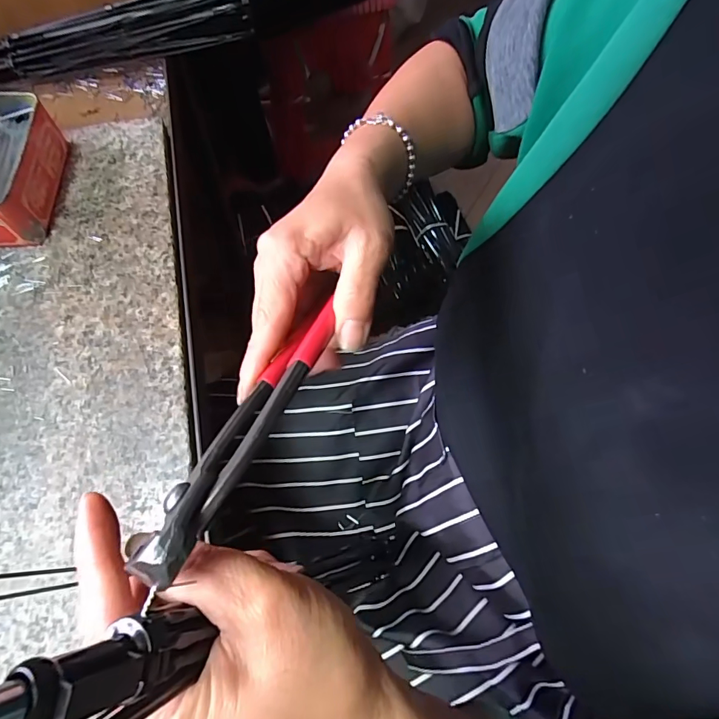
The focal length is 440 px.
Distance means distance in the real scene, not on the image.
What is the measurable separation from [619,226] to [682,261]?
0.105 feet

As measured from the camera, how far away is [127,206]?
0.346 meters

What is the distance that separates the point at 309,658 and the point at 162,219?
325 mm

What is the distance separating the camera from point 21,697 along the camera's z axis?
94 mm

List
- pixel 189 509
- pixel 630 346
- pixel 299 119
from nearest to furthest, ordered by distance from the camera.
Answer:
1. pixel 189 509
2. pixel 630 346
3. pixel 299 119

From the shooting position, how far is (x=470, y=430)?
33.2 centimetres

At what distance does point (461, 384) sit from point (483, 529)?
105mm

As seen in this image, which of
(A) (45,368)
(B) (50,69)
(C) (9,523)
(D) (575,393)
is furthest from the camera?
(B) (50,69)

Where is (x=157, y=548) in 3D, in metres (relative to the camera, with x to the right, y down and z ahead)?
(-0.059, 0.054, 0.127)

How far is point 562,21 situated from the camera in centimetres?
24.0

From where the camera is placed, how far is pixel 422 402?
43.5cm

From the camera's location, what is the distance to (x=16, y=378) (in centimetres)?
29.1

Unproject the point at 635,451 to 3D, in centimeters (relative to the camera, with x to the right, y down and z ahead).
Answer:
(11.9, 3.9, 20.4)

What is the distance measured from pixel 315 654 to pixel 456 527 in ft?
0.739

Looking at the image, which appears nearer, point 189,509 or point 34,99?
point 189,509

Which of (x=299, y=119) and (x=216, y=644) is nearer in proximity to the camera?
(x=216, y=644)

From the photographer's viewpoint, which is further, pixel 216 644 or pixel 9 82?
pixel 9 82

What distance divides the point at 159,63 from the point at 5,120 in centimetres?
16.9

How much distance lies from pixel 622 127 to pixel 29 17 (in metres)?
0.578

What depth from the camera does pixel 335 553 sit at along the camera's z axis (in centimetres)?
41.7

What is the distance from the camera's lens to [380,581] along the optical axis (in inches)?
16.06

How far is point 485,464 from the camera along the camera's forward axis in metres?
0.322

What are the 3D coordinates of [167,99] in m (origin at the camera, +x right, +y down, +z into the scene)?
(-0.198, -0.268, 0.414)
